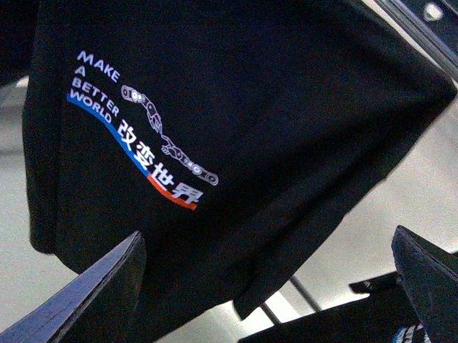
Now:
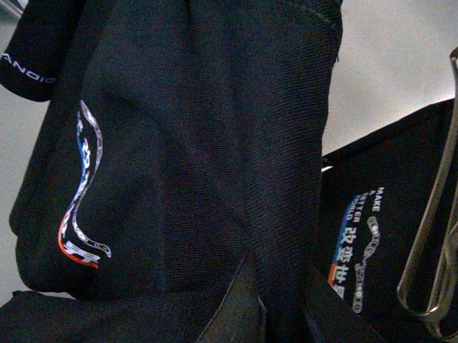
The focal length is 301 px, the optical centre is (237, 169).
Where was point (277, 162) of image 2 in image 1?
moved
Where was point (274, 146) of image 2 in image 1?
moved
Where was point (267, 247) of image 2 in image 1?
on the gripper
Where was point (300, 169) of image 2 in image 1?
moved
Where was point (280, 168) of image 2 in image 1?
moved
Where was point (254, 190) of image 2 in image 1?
moved
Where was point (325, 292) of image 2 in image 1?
on the gripper
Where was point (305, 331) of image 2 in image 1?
on the gripper
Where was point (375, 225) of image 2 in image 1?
out of view
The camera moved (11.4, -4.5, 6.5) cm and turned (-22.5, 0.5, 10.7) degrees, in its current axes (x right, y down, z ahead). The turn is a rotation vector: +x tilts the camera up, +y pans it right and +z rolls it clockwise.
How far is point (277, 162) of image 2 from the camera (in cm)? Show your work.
Same point in image 1: it moved, so can't triangulate
Depth by eye ≈ 7.3 cm
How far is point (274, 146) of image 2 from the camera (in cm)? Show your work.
Same point in image 1: it moved, so can't triangulate
Depth by eye ≈ 7.5 cm
